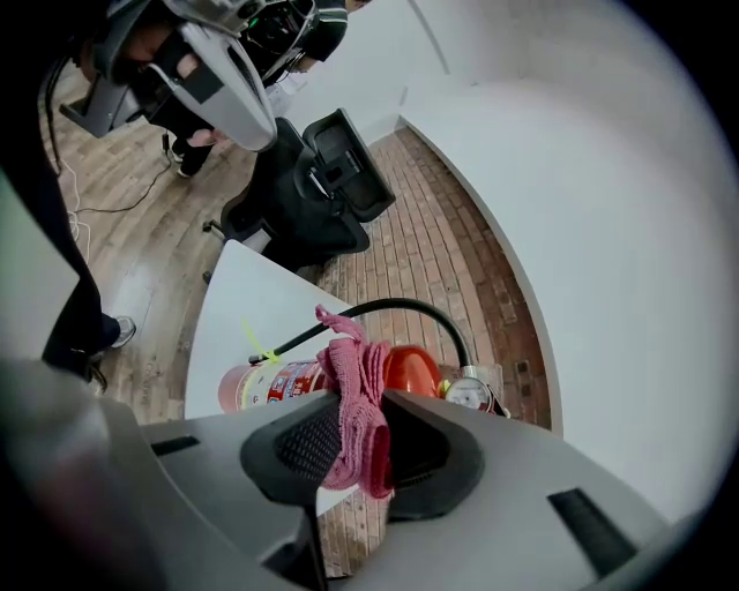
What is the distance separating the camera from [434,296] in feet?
2.238

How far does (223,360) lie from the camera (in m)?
0.322

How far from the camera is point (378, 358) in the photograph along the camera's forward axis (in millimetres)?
111

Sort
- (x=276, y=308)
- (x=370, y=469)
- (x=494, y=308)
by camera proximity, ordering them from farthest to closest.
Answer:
(x=494, y=308) → (x=276, y=308) → (x=370, y=469)

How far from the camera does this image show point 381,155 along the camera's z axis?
133.0 cm

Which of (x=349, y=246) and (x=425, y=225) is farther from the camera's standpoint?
(x=425, y=225)

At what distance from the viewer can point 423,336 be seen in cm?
65.2

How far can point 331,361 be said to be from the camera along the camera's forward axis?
0.105 m

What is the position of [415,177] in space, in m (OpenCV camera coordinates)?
(0.336, -0.866, 0.989)

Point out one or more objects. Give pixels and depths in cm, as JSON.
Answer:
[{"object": "extinguisher", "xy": [405, 367], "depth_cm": 13.9}, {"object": "cloth", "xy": [357, 403], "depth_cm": 9.6}]

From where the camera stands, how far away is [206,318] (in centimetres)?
30.9

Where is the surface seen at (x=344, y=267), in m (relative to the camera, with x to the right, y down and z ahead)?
(-0.120, -0.232, 1.016)

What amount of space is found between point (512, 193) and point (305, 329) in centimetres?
91.2

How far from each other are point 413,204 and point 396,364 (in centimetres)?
102.8

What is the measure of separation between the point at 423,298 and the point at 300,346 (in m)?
0.505

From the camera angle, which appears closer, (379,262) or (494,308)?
(494,308)

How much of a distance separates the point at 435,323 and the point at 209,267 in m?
1.322

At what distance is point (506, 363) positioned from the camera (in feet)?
1.542
